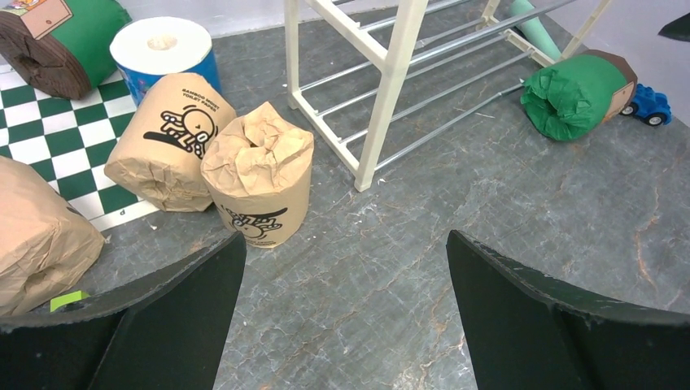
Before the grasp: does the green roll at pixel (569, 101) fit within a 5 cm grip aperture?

No.

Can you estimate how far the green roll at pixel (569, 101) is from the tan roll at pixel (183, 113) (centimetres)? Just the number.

50.7

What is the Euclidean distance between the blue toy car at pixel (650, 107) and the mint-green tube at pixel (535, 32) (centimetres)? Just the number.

24.0

